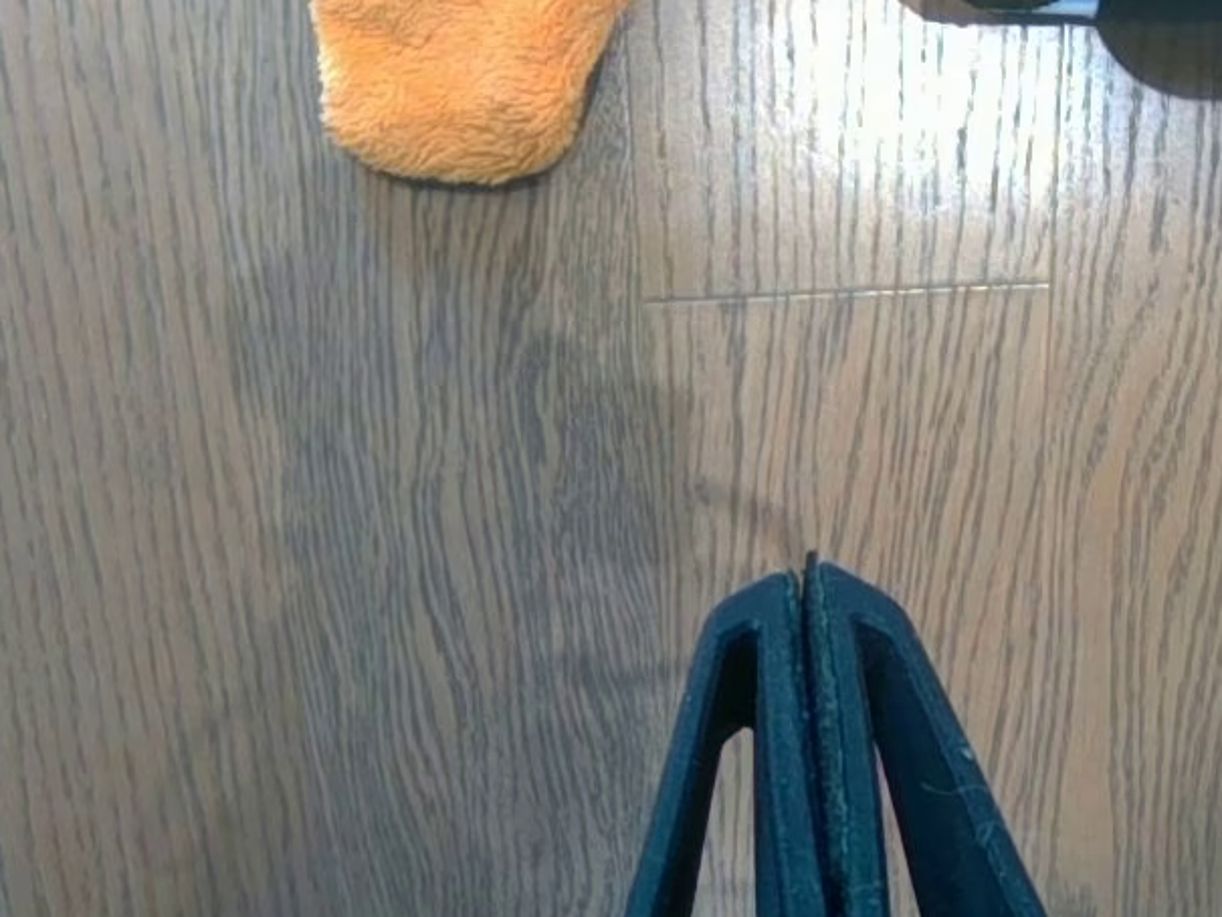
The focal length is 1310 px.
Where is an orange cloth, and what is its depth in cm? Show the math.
Pixel: (459, 45)
Edge pixels: (318, 59), (600, 59)
Size in the image = 600 - 318 = 282 px
Actual size ~ 8.1 cm
Distance from the camera = focal length * actual size / size in the image = 1310 * 8.1 / 282 = 37.6 cm
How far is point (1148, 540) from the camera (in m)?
0.44
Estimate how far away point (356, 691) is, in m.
0.46
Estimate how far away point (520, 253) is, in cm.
40.4
